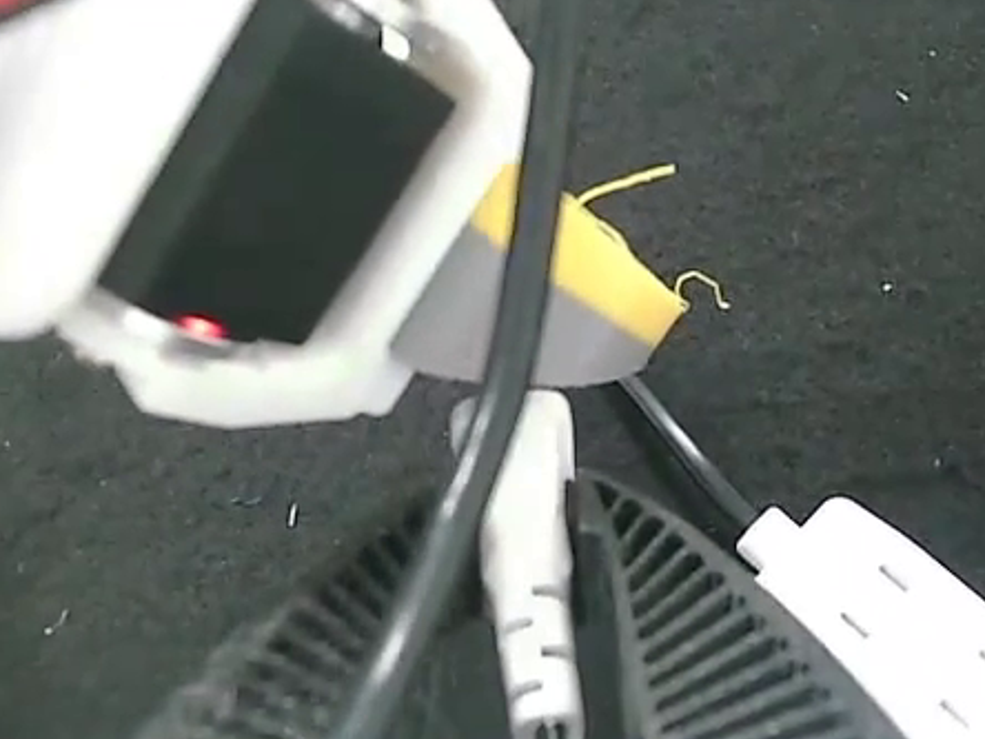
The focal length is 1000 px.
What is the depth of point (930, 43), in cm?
28.3
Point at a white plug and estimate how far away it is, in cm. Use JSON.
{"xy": [531, 611], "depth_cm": 11.5}
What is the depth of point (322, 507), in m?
0.206
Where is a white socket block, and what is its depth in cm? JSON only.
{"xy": [904, 633], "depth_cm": 17.5}
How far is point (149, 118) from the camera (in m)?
0.081
